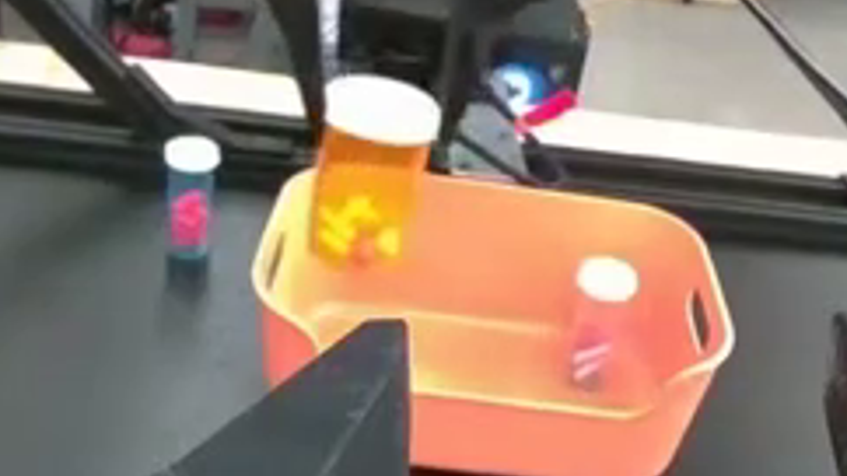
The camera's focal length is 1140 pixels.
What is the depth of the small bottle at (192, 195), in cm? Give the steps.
Real span ≈ 6.5 cm
Endpoints: (192, 138), (192, 260)
Span in the image = 260 - 138 = 122 px
Distance from the camera = focal length · real span / span in the image = 1140 · 6.5 / 122 = 60.7 cm
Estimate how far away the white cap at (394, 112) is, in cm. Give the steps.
Real span ≈ 4.1 cm
Endpoints: (328, 102), (439, 120)
Span in the image = √((439 - 328)² + (120 - 102)²) = 112 px
Distance from the camera = focal length · real span / span in the image = 1140 · 4.1 / 112 = 41.7 cm
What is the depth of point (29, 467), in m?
0.446
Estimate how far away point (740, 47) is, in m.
3.735
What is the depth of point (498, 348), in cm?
57.1
